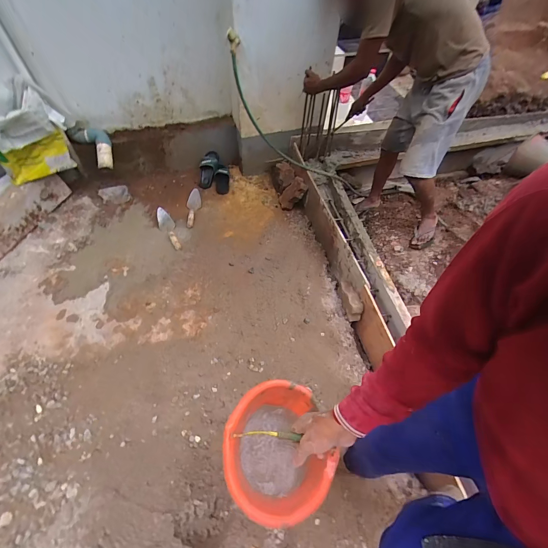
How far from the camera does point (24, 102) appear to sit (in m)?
1.372

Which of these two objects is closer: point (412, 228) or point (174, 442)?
point (174, 442)

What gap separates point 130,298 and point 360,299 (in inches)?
45.03

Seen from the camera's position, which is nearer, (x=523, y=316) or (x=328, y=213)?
(x=523, y=316)

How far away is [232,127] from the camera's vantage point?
5.954 feet

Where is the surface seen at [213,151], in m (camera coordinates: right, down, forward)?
(-0.396, -0.793, 1.890)

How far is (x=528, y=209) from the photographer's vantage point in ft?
0.671

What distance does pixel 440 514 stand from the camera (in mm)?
529

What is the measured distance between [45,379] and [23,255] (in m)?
0.771

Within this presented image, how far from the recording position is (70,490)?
895 millimetres

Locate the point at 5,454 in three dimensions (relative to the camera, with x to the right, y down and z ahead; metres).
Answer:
(-0.886, 0.596, 0.962)

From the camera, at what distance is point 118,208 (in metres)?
1.856

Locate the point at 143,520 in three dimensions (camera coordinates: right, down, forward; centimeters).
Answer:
(-37.5, 70.8, 83.7)

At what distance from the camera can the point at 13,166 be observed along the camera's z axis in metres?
1.487

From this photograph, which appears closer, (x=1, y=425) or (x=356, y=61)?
(x=1, y=425)

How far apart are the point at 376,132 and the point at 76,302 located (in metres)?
2.154

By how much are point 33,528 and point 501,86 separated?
10.877 ft

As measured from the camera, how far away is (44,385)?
46.21 inches

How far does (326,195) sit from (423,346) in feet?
5.114

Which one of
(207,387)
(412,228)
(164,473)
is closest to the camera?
(164,473)

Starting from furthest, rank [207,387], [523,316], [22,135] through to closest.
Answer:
[22,135]
[207,387]
[523,316]

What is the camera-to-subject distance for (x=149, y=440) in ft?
3.484

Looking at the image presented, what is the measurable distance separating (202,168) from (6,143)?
97.9cm
